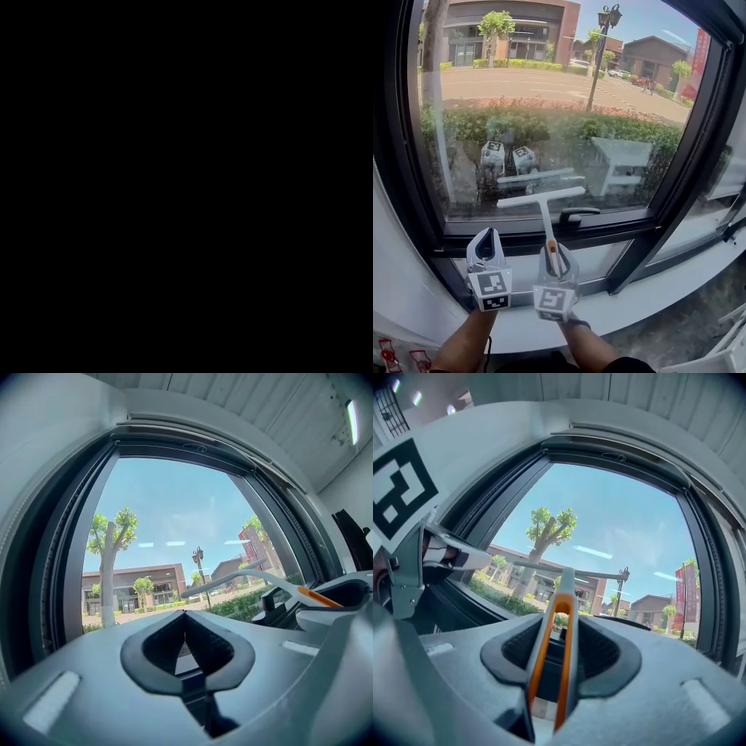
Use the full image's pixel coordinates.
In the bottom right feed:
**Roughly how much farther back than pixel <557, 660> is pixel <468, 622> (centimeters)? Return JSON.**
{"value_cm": 2.2}

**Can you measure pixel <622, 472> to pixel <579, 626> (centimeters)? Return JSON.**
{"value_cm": 69.1}

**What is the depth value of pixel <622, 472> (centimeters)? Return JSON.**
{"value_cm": 43.8}

